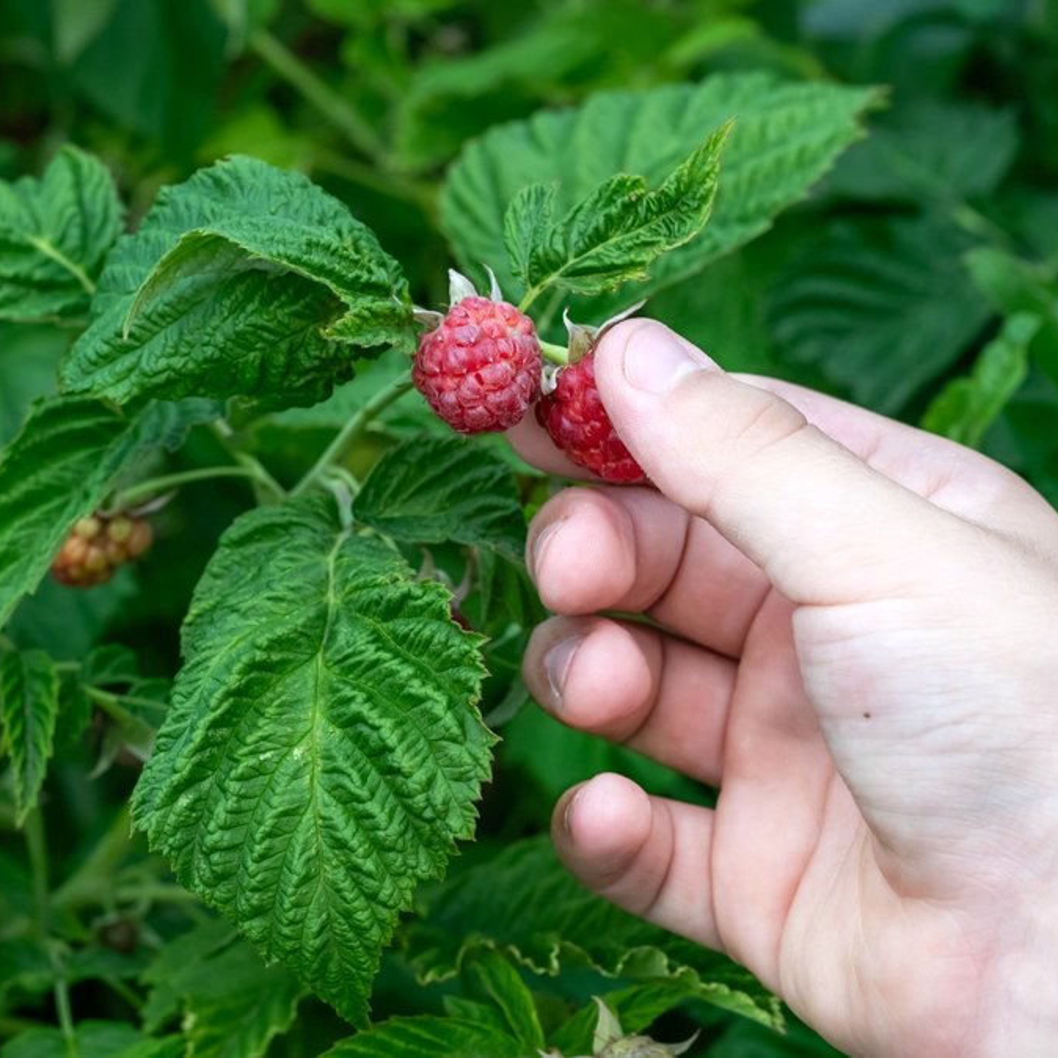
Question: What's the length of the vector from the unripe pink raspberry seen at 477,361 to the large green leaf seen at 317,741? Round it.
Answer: 6 cm

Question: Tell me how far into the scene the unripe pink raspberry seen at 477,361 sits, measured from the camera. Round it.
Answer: 39 cm

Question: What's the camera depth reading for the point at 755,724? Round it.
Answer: 48 cm

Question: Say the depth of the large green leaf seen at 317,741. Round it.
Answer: 40 cm

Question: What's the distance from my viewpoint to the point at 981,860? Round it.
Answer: 41 cm

